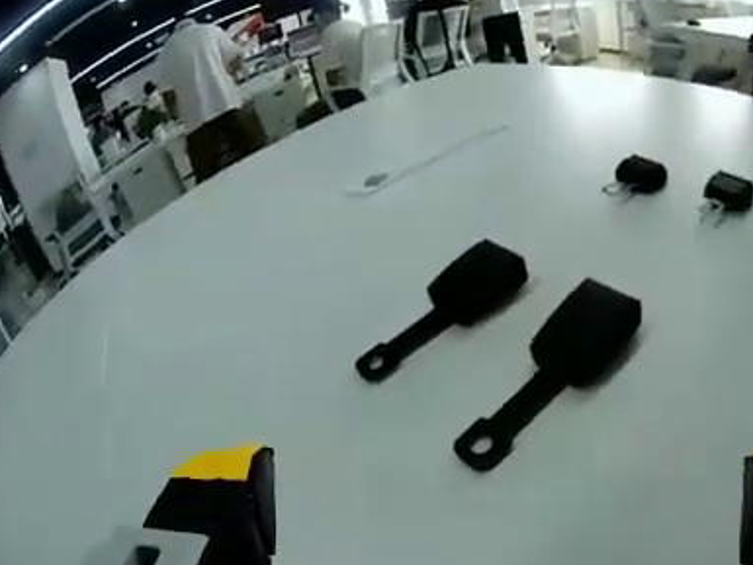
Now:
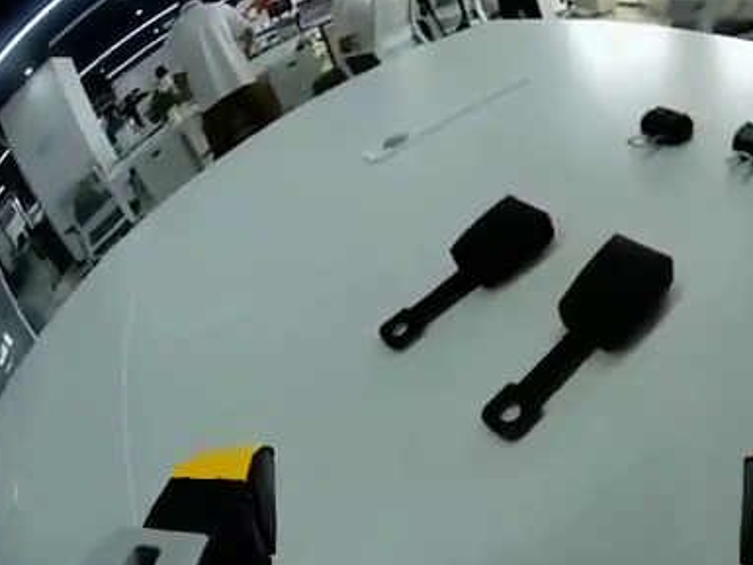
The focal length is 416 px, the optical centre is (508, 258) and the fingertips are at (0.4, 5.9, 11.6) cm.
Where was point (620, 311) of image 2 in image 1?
[590, 350]
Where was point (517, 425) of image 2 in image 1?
[488, 457]
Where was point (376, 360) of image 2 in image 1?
[352, 391]
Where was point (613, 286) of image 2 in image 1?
[583, 327]
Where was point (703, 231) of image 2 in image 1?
[673, 275]
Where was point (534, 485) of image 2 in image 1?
[506, 516]
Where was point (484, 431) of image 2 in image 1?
[455, 462]
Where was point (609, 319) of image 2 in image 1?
[579, 358]
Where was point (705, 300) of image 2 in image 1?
[673, 341]
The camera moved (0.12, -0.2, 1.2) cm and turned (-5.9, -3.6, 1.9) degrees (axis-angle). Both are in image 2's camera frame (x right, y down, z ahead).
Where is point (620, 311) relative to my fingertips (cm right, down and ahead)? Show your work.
Match in image 1: (590, 350)
Lens distortion: small
Corrected for the turn = (590, 350) rotated by (5.9, 3.6, -1.9) degrees = (618, 304)
Disparity in y = 304 - 311 = -7 px, too small to triangulate
Estimated depth ≈ 24.7 cm
Right of the camera ≈ 6.9 cm
Down from the camera ≈ 3.3 cm
Offset = (right, down, depth) - fingertips = (6.9, 3.3, 24.7) - (0.4, 5.9, 11.6) = (6.5, -2.6, 13.1) cm
Between the fingers? no
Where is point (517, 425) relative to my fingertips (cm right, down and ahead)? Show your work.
Match in image 1: (488, 457)
Lens distortion: too large to triangulate
Estimated depth ≈ 23.1 cm
Right of the camera ≈ 0.5 cm
Down from the camera ≈ 9.9 cm
Offset = (right, down, depth) - fingertips = (0.5, 9.9, 23.1) - (0.4, 5.9, 11.6) = (0.1, 4.0, 11.5) cm
Between the fingers? no
